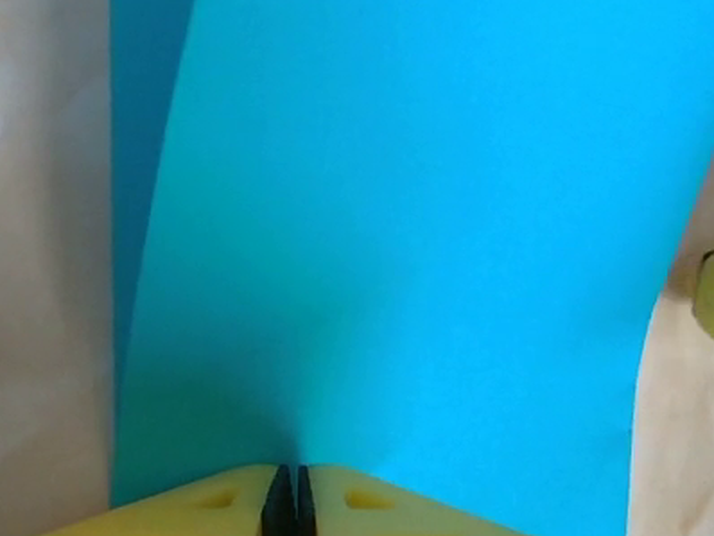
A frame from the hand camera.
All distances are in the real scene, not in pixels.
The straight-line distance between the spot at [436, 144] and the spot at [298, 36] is 1.0in.
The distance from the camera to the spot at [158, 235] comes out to 3.0in.
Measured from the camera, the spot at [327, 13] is 3.3in away.
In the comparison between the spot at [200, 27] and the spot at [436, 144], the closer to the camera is the spot at [200, 27].
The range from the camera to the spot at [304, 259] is 3.4in.
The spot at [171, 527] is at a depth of 2.8in.
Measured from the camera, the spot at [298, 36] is 3.2in away.
